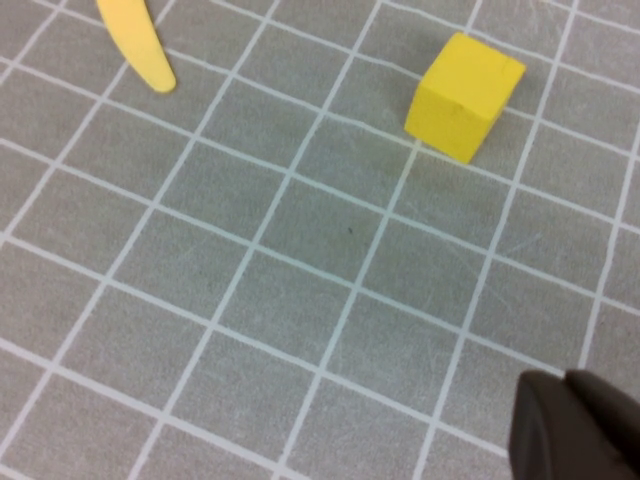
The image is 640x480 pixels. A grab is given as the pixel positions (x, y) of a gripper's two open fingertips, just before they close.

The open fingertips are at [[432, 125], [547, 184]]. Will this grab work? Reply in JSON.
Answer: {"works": false, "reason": "finger_hits_object"}

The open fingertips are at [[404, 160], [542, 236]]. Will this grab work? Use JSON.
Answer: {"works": false, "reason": "misses"}

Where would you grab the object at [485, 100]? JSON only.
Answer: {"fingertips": [[402, 84], [512, 141]]}

